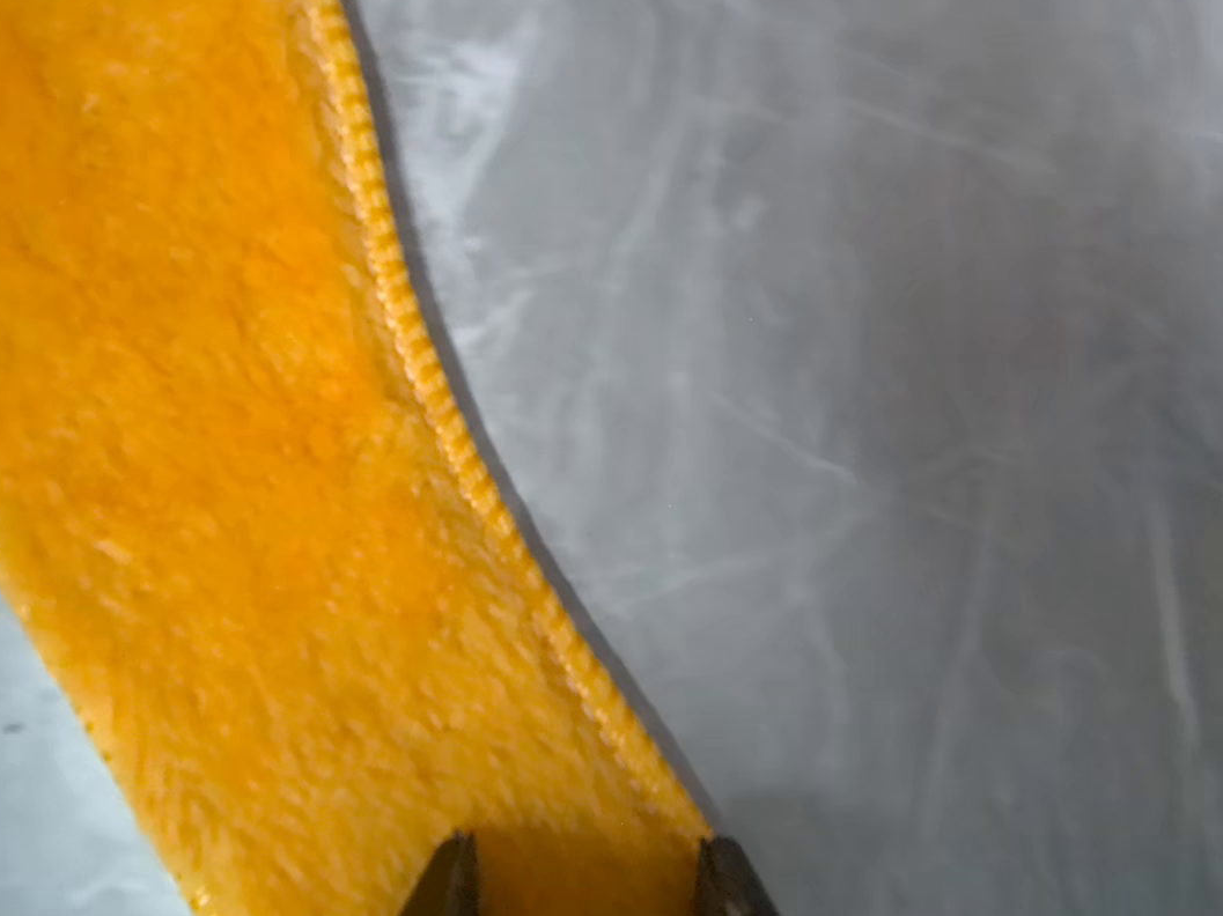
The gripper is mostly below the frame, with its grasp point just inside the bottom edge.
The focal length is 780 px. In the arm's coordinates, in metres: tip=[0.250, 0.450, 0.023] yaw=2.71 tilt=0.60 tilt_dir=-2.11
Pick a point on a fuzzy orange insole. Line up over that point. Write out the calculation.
Fuzzy orange insole: pixel (45, 116)
Going straight down, the gripper lands at: (592, 877)
Offset right in the image: about -0.074 m
Offset up in the image: about 0.091 m
Image right, in the arm's axes = (cos(yaw), sin(yaw)) = (cos(2.71), sin(2.71)) = (-0.908, 0.418)
Image up, in the arm's axes = (-sin(yaw), cos(yaw)) = (-0.418, -0.908)
Move = offset right * image right + offset up * image up = -0.074 * (-0.908, 0.418) + 0.091 * (-0.418, -0.908) = (0.029, -0.114) m
Goal = tip + move = (0.250, 0.450) + (0.029, -0.114) = (0.279, 0.336) m
Length of the move = sqrt(0.029^2 + (-0.114)^2) = 0.118 m
Already lined up (within 0.02 m)? 0.118 >= 0.02, so no
